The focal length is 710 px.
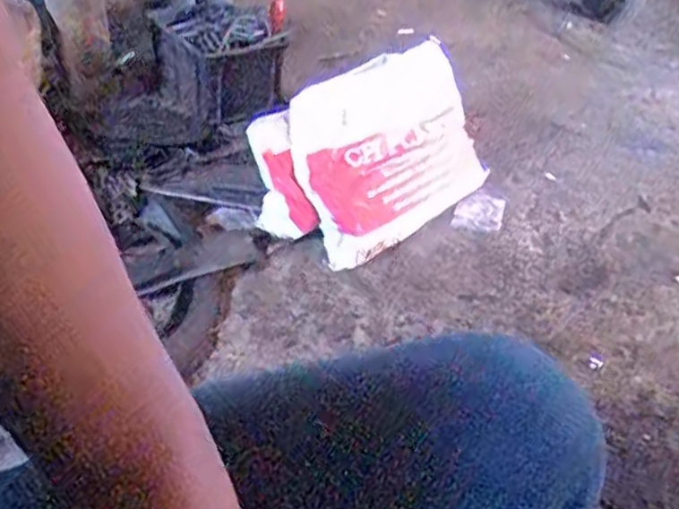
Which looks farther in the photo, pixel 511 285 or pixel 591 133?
pixel 591 133

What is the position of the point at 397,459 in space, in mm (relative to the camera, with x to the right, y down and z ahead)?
(81, 287, 993)

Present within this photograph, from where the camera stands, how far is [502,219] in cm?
143.5

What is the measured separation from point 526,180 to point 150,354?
1366mm

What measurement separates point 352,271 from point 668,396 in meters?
0.533

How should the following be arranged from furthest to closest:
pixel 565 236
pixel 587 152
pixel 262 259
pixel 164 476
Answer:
pixel 587 152
pixel 565 236
pixel 262 259
pixel 164 476

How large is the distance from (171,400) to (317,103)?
1087 millimetres

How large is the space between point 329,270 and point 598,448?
514 millimetres

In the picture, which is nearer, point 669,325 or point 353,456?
point 353,456

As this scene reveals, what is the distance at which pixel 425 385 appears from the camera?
1046 millimetres

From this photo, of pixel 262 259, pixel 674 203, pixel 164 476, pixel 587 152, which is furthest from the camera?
pixel 587 152

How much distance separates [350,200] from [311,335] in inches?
9.82

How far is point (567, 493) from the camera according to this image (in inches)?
37.34

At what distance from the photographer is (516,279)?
128.0cm

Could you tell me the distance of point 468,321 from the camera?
1.148 m

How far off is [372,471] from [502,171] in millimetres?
858

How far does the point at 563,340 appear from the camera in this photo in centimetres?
117.8

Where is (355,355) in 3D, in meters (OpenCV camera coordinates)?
(0.024, 0.153, 1.078)

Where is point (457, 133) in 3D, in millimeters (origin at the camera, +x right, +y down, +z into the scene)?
(231, -238, 1388)

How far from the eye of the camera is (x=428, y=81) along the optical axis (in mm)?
1412

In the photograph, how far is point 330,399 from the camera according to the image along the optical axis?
3.396 ft

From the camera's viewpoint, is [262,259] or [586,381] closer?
[586,381]

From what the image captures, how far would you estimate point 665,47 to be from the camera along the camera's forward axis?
2523 millimetres
